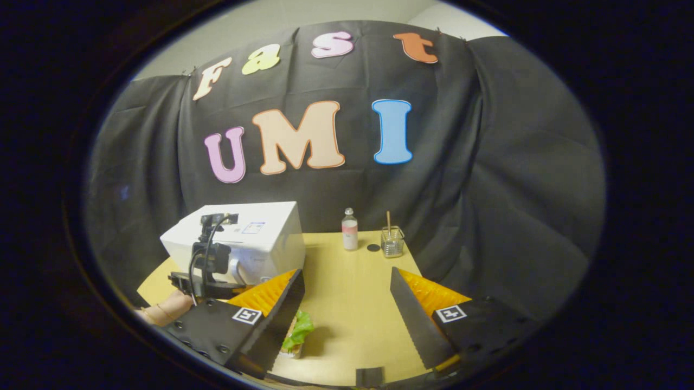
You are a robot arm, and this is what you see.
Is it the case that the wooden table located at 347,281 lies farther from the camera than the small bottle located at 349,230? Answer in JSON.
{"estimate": false}

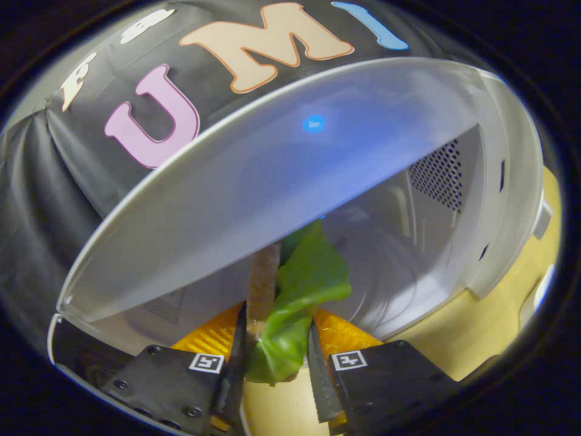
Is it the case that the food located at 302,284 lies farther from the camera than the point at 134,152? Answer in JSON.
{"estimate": false}

